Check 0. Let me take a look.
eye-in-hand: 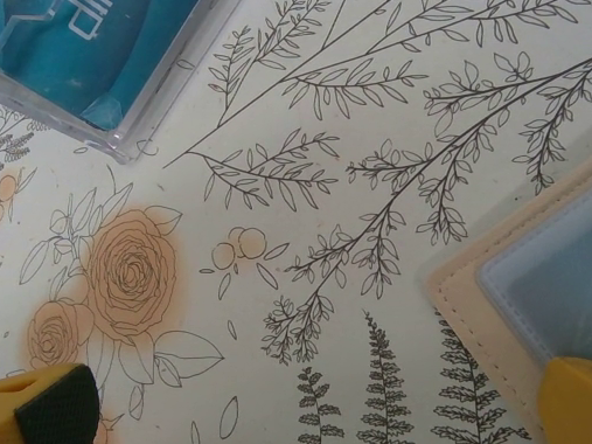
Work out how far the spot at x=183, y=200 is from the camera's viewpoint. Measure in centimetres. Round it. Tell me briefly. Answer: About 15 centimeters from the camera.
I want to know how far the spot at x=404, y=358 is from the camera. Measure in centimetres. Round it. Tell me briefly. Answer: 11 centimeters, roughly.
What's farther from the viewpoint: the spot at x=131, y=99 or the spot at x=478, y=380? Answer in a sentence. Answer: The farther one is the spot at x=131, y=99.
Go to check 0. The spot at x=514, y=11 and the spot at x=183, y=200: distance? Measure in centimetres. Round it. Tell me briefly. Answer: Approximately 11 centimeters.
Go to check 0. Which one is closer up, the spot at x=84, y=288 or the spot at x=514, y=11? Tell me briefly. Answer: The spot at x=514, y=11.
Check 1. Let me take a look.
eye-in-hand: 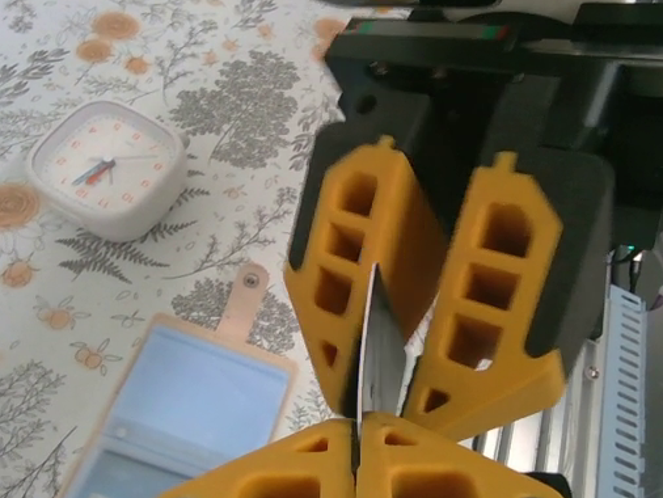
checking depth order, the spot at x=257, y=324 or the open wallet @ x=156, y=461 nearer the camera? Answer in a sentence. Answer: It looks like the open wallet @ x=156, y=461 is nearer.
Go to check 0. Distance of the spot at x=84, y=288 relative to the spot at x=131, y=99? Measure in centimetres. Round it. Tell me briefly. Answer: About 7 centimeters.
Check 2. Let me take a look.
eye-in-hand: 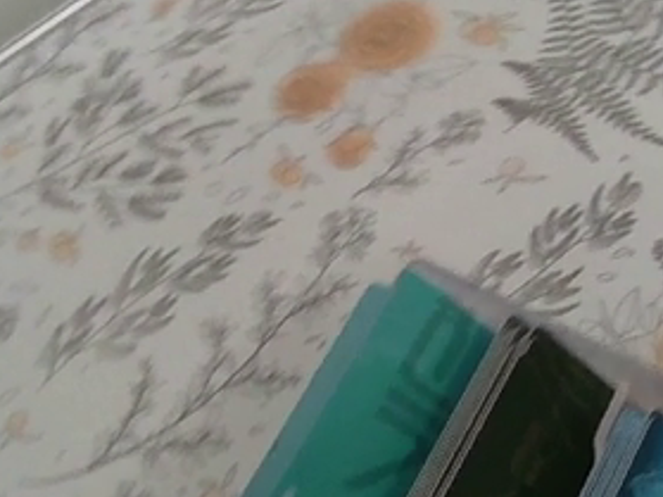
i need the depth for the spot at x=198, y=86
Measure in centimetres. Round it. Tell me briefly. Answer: Approximately 42 centimeters.
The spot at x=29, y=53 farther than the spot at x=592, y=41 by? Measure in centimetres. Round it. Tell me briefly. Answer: 10 centimeters.
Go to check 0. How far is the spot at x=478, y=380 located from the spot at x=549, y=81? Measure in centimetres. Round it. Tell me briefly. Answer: Looks like 7 centimeters.
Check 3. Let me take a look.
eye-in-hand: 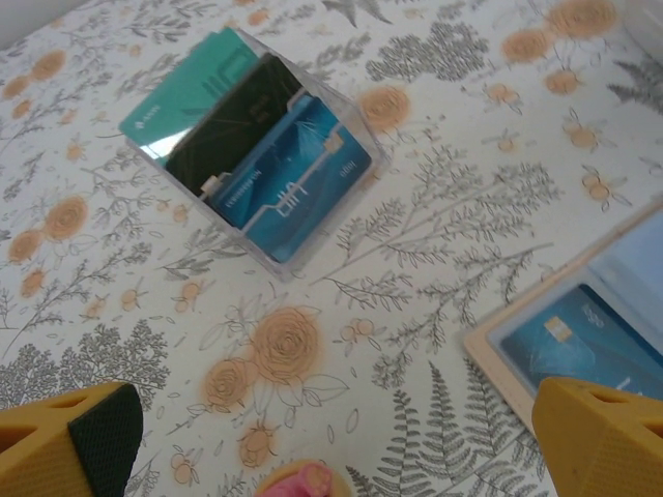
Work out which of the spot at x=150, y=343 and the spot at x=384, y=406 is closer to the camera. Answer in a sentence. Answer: The spot at x=384, y=406 is in front.
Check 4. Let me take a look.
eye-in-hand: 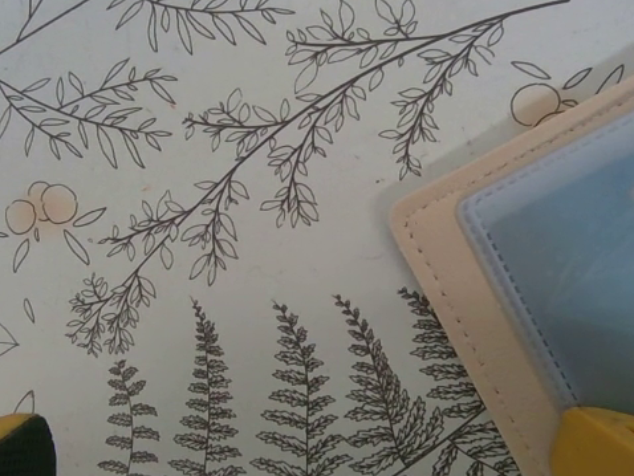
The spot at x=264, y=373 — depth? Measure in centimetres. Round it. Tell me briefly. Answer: 11 centimeters or so.
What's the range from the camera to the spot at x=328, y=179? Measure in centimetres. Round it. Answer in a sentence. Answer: The depth is 11 centimeters.
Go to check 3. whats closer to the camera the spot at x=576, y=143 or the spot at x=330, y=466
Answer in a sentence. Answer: That would be the spot at x=330, y=466.
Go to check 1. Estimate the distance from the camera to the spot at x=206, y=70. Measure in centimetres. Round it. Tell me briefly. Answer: Roughly 49 centimeters.
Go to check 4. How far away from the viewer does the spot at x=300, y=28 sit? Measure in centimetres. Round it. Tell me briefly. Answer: About 11 centimeters from the camera.
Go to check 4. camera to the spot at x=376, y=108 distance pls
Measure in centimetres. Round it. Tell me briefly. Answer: Around 10 centimeters.
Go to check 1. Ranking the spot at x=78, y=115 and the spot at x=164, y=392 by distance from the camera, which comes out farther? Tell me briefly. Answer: Looks like the spot at x=78, y=115.
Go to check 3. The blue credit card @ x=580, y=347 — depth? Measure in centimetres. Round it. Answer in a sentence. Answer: The camera is 19 centimeters from the blue credit card @ x=580, y=347.
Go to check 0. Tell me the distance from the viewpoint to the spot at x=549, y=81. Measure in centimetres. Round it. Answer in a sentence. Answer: It's 11 centimeters away.
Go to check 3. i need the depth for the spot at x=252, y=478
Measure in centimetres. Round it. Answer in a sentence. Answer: The spot at x=252, y=478 sits about 22 centimeters away.
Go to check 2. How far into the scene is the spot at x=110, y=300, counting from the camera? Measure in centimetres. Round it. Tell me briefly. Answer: Looks like 37 centimeters.
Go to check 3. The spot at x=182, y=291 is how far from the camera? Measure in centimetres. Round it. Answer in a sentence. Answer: I'd estimate 27 centimeters.
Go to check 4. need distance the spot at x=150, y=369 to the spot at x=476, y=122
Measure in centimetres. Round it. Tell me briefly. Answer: roughly 8 centimeters
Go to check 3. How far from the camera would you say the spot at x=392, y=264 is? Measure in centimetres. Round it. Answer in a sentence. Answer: The spot at x=392, y=264 sits about 24 centimeters away.
